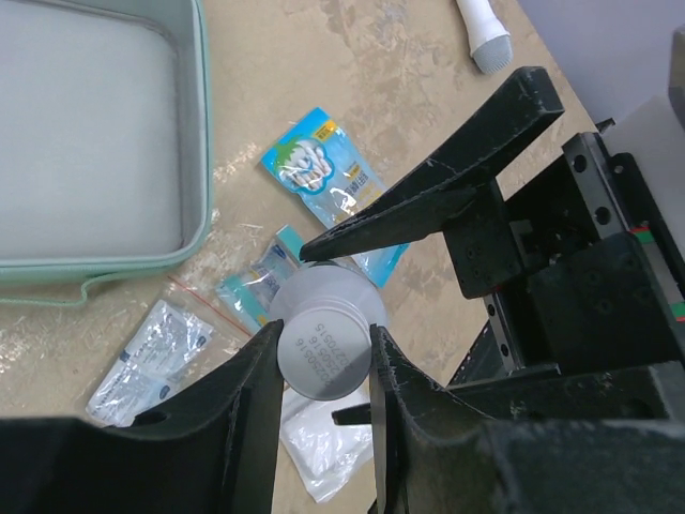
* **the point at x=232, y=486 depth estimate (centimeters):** 7.5
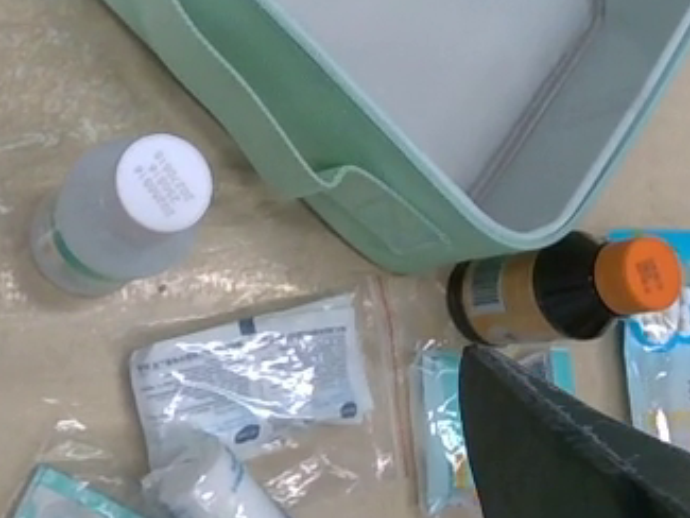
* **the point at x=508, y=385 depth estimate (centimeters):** 12.3
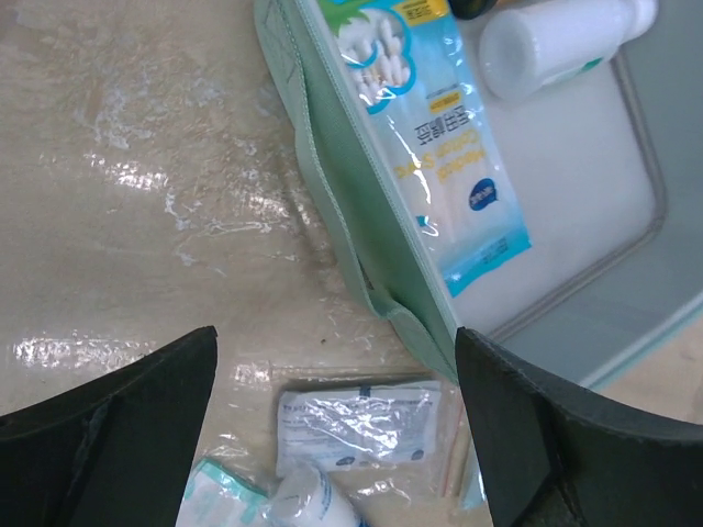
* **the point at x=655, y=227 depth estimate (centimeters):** 30.9
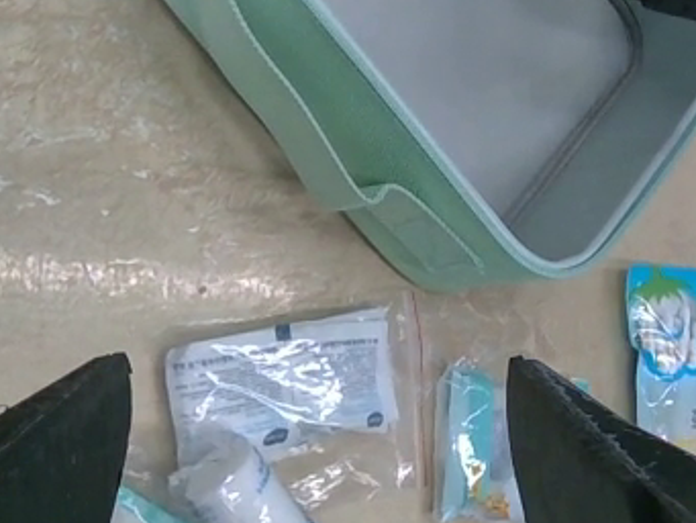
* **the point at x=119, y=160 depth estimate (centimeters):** 31.4
